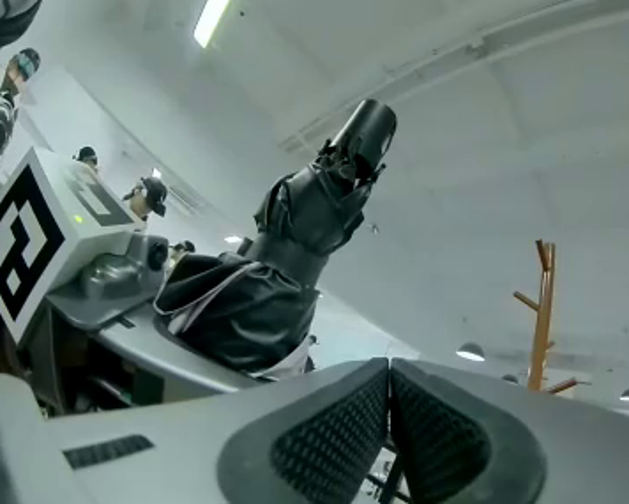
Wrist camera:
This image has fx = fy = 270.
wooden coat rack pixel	[541, 322]
